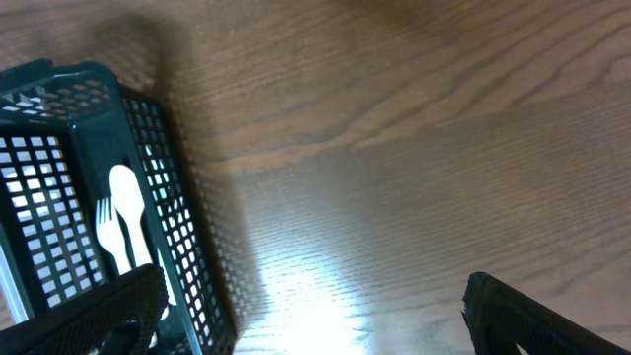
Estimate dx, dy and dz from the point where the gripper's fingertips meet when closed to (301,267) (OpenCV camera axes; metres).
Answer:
(-0.011, 0.055, 0.220)

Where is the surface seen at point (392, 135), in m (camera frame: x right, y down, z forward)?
(0.073, -0.037, 0.292)

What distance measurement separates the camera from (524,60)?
27.5 cm

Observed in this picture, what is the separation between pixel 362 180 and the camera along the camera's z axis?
0.983ft

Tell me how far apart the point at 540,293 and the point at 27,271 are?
1.446ft

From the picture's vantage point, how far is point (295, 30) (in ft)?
0.95

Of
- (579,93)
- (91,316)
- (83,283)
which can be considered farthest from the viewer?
(83,283)

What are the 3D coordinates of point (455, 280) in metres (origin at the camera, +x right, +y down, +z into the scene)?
(0.136, 0.099, 0.302)

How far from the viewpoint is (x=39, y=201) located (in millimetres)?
274

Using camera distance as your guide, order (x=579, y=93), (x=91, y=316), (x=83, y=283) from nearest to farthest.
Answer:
(x=91, y=316) < (x=579, y=93) < (x=83, y=283)

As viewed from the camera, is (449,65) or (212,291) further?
(212,291)

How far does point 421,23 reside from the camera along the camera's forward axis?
0.28 m

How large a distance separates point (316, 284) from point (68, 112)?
0.916 feet

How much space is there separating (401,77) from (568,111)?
0.15 metres

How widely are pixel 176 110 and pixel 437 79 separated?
0.24 meters

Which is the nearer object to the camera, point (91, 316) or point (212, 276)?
point (91, 316)

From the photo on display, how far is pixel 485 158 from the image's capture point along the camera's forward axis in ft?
0.94

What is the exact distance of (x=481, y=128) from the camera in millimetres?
285

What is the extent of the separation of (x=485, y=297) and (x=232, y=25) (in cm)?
29.6

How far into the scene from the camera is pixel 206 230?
31.8 centimetres

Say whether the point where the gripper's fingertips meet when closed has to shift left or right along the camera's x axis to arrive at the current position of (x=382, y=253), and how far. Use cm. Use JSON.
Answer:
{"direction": "right", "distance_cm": 6.7}

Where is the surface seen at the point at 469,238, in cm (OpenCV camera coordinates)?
(14.6, 5.8, 29.7)

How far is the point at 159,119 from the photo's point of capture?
0.29 metres

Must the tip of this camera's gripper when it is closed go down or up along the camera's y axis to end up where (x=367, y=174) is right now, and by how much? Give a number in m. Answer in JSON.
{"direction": "up", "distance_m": 0.037}

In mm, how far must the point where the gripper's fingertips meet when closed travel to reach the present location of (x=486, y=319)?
48

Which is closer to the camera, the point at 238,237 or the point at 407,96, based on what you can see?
the point at 407,96

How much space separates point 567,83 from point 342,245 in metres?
0.24
